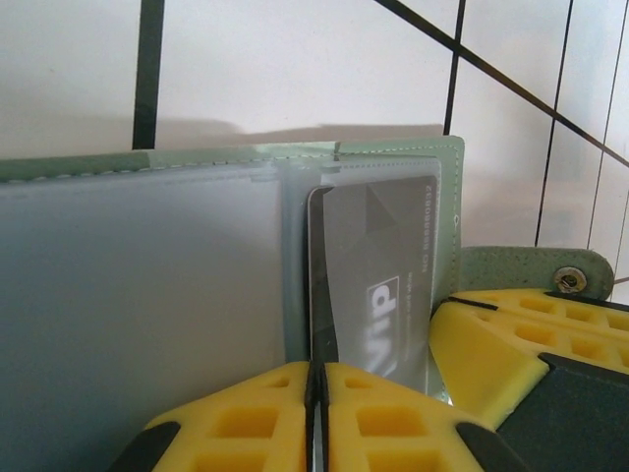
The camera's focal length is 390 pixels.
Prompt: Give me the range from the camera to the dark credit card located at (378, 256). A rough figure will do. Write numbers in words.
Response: ten centimetres

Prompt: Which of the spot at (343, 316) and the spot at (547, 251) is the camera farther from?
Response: the spot at (547, 251)

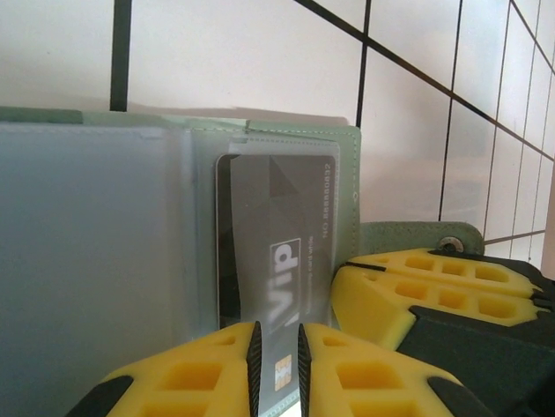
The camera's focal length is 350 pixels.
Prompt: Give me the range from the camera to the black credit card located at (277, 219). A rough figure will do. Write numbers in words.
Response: eleven centimetres

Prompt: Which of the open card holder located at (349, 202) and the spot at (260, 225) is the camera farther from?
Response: the open card holder located at (349, 202)

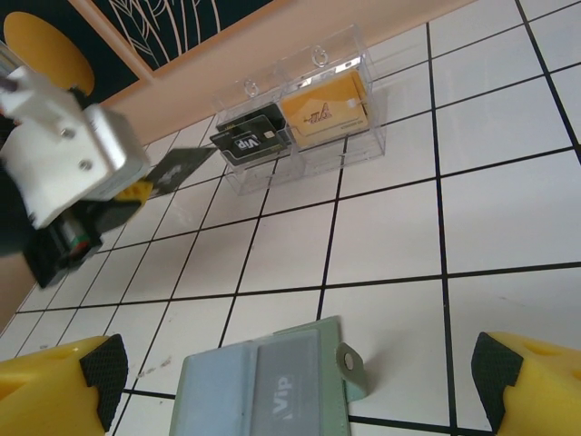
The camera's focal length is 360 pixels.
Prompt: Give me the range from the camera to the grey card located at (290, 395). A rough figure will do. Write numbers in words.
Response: twenty-six centimetres

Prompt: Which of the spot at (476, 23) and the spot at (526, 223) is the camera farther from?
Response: the spot at (476, 23)

